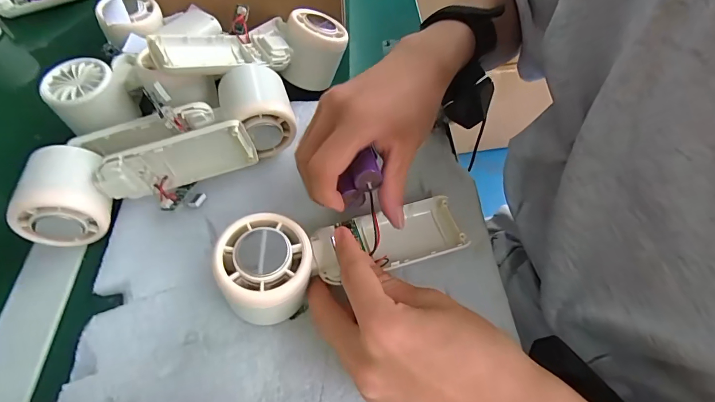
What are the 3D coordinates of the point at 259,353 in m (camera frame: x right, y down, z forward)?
(-0.062, 0.096, 0.237)

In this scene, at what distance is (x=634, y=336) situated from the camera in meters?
0.226

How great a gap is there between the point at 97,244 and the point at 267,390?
0.175 meters

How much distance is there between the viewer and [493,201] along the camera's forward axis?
26.69 inches

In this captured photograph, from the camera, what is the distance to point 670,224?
0.210 meters

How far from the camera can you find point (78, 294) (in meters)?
0.268

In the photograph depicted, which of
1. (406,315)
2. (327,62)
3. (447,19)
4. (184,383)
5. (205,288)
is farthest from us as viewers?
(327,62)

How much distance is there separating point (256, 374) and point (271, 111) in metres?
0.180

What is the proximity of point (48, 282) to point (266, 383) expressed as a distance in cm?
18.0

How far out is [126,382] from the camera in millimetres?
227

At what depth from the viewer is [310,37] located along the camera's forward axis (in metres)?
0.328

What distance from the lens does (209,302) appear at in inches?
10.04

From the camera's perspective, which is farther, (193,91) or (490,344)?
(193,91)

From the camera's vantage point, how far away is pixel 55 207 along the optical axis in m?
0.248

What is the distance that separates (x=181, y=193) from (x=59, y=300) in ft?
0.358

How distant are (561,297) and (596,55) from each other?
179mm

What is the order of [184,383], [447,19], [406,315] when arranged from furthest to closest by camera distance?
[447,19], [184,383], [406,315]

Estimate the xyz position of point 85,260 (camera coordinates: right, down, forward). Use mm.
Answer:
(-203, 45, 280)

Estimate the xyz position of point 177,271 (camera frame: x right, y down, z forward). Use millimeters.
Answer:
(-127, 50, 266)

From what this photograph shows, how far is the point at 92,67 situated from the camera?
0.311 metres

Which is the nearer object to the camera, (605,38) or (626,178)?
(626,178)

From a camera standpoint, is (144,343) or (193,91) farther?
(193,91)

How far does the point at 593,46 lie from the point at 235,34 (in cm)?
28.3
